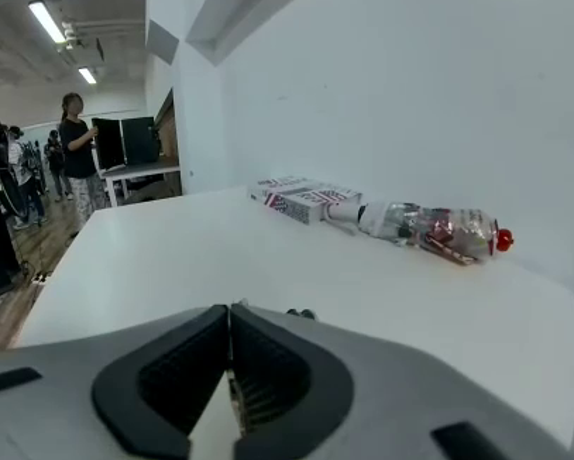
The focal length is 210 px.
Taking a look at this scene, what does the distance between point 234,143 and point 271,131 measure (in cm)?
32.4

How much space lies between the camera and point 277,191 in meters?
0.505

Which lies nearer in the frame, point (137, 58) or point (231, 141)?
point (231, 141)

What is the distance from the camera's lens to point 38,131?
7.325ft

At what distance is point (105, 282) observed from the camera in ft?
0.680

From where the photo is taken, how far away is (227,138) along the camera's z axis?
995 mm

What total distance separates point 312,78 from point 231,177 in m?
0.691

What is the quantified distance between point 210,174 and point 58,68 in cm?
541.4

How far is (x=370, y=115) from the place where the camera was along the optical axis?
1.346ft

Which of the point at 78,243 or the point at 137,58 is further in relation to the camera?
the point at 137,58

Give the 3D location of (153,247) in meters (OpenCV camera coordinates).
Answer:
(-0.215, 0.034, 0.302)

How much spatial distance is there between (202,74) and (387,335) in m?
1.232

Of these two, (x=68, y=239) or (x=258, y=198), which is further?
(x=68, y=239)

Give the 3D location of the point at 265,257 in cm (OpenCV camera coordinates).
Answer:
(-2.9, 3.9, 30.5)

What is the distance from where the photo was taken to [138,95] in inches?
127.78

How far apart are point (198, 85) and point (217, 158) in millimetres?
414

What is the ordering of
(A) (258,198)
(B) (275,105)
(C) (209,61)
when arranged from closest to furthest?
(A) (258,198) → (B) (275,105) → (C) (209,61)

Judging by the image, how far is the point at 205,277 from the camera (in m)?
0.252

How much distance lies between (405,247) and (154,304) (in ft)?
1.168

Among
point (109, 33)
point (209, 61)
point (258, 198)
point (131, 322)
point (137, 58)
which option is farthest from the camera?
point (137, 58)

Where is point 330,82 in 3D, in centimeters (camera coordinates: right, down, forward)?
(12.2, -34.5, 45.0)

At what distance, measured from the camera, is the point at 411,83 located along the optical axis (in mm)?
323

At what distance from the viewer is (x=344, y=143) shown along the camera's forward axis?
0.484 m
